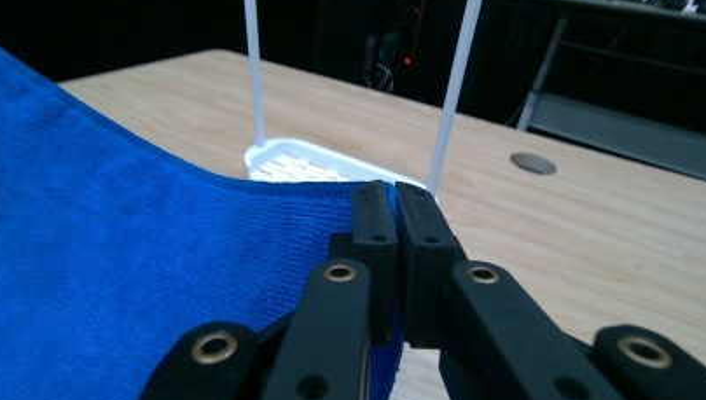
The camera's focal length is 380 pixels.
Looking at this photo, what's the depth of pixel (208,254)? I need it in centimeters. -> Approx. 16.6 centimeters.
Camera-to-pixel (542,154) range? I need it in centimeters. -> Approx. 43.1 centimeters.
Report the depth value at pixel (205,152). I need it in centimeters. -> Approx. 36.6 centimeters.
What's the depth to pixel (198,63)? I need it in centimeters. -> Approx. 59.7 centimeters.
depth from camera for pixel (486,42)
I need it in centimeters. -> Approx. 149.2 centimeters.
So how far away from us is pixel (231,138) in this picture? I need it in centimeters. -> Approx. 39.6 centimeters.
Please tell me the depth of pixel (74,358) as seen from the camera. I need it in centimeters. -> Approx. 15.5 centimeters.
